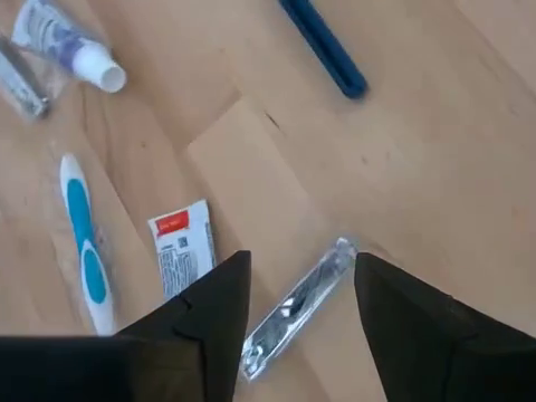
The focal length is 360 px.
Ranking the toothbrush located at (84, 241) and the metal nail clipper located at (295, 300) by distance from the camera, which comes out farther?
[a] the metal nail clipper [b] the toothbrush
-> b
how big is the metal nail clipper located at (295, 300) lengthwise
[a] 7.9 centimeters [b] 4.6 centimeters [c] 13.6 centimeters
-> a
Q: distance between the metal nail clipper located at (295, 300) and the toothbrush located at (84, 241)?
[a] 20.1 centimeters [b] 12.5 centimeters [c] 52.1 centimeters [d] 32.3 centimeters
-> b
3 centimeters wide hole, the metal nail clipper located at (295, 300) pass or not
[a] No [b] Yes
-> b
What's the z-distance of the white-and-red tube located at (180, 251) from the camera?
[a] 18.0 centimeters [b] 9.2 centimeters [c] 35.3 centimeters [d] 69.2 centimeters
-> a
